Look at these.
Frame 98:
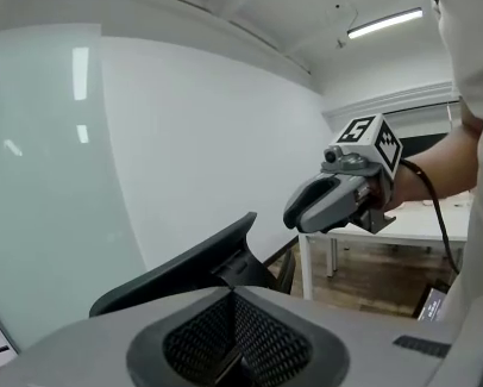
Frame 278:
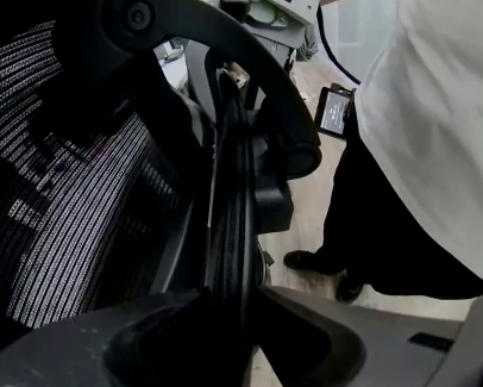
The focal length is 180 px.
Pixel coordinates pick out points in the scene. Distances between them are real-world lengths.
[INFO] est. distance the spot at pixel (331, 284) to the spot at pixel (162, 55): 3.2m
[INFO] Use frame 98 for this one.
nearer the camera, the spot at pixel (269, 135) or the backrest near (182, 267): the backrest near (182, 267)
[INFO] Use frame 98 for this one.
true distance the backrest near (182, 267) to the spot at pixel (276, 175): 2.4m
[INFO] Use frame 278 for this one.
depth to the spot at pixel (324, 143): 1.7m
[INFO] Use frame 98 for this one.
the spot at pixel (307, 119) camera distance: 3.5m
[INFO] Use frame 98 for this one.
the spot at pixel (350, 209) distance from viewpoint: 0.2m
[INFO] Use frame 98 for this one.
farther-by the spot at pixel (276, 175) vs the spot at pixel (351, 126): 2.3m
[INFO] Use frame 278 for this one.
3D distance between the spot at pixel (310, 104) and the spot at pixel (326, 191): 1.3m
